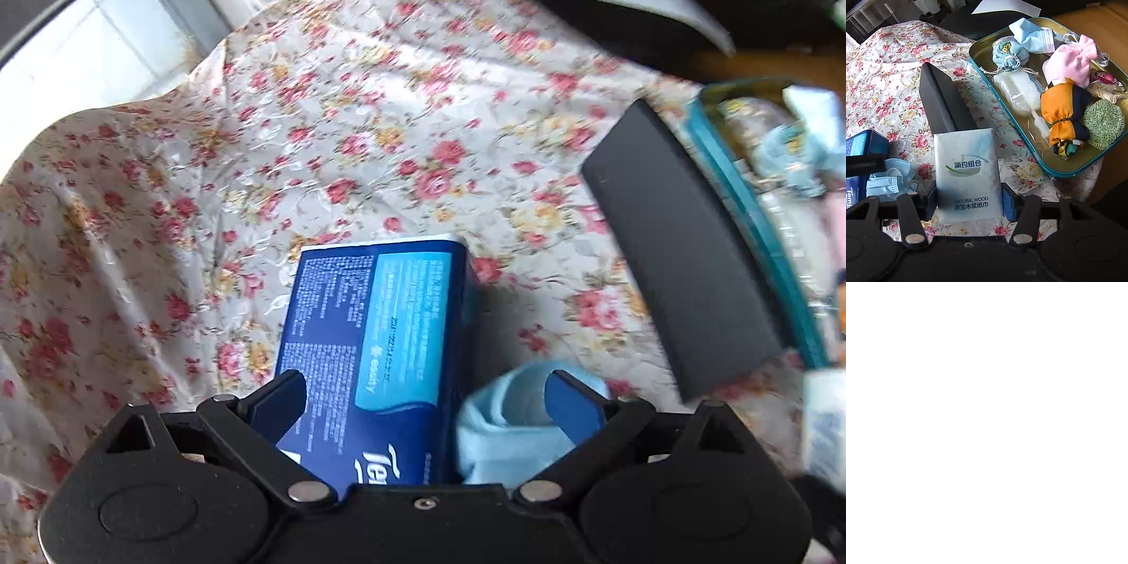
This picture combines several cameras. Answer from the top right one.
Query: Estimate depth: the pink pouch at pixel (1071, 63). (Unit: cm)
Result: 20.6 cm
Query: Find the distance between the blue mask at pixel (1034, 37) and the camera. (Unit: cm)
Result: 22.2 cm
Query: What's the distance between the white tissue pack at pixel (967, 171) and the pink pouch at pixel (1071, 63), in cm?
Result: 19.1 cm
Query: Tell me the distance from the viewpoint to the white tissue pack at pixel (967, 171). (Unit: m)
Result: 0.130 m
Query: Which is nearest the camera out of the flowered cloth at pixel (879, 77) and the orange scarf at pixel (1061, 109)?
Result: The orange scarf
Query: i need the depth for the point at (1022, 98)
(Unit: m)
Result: 0.252 m
